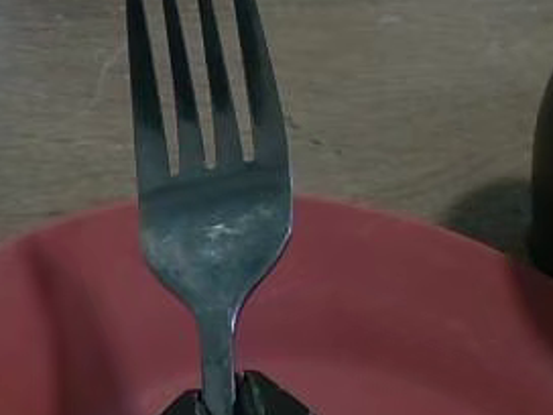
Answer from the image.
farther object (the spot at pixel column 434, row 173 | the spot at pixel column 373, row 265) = The spot at pixel column 434, row 173
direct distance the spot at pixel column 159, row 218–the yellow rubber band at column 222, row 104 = Not in this picture
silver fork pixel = column 216, row 224
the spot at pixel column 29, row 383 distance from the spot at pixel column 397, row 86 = 16.8 cm
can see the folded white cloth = 0
